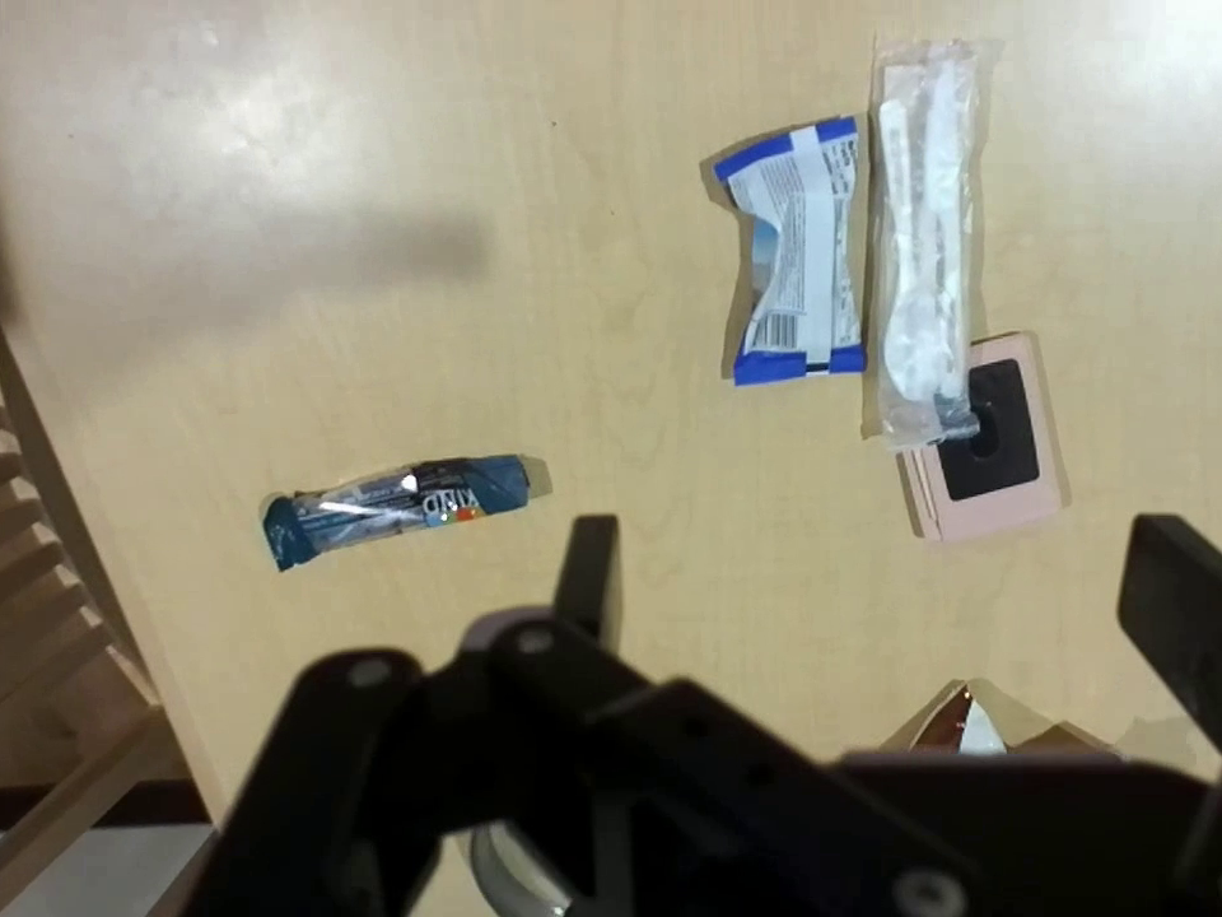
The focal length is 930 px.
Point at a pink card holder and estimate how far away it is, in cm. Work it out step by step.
Pixel: (1024, 492)
Opposite edges: (897, 454), (1050, 423)
Apparent size = sqrt((1050 - 897)^2 + (454 - 423)^2) = 156 px
Real size: about 8.4 cm
Distance = focal length * real size / apparent size = 930 * 8.4 / 156 = 50.1 cm
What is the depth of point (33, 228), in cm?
51.9
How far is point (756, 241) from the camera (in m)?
0.481
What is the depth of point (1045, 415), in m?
0.521
